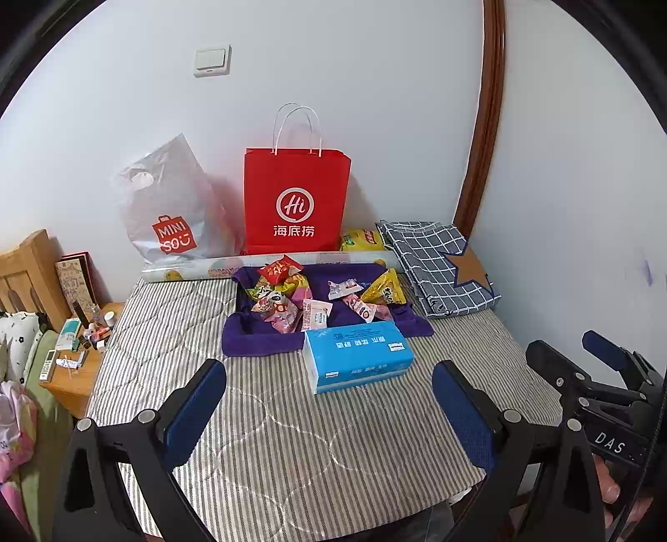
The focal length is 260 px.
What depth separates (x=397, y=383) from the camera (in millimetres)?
394

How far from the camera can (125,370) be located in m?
0.324

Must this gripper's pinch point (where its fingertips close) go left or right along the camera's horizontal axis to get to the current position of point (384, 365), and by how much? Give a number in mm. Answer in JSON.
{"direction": "right", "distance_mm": 81}

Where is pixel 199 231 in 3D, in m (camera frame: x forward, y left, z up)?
(0.493, 0.281, 0.126)

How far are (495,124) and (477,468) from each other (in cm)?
89.0

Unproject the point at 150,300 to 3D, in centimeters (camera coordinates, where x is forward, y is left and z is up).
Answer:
(46.7, 39.5, -2.4)

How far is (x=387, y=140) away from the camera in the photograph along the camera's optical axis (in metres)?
0.605

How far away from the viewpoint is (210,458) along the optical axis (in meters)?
0.253

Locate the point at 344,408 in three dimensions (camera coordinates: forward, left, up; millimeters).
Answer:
(347, -22, -174)

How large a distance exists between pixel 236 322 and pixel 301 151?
423 mm

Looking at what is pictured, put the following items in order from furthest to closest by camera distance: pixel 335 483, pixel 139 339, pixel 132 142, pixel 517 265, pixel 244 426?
1. pixel 517 265
2. pixel 132 142
3. pixel 139 339
4. pixel 244 426
5. pixel 335 483

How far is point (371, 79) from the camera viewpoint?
48.7cm

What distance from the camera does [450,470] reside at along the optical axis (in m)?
0.269

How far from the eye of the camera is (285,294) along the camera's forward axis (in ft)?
1.501

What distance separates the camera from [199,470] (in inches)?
9.29

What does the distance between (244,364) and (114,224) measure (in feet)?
1.977

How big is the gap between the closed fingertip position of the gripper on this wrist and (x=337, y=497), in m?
0.245

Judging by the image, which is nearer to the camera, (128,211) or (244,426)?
(244,426)

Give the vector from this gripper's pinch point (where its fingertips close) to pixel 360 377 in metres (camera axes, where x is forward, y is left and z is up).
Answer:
(0.234, -0.046, -0.096)

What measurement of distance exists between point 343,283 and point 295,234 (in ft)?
0.556

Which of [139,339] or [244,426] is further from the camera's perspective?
[139,339]

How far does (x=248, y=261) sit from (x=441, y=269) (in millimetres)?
478

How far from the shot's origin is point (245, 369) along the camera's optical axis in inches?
15.08

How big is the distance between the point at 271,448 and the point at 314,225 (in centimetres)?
47.2

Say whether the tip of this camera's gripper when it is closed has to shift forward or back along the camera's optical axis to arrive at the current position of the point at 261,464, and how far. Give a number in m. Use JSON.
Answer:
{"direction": "forward", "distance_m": 0.133}

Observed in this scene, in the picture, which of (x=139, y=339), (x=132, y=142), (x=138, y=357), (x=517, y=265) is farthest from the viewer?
(x=517, y=265)

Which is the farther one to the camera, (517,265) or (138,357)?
(517,265)
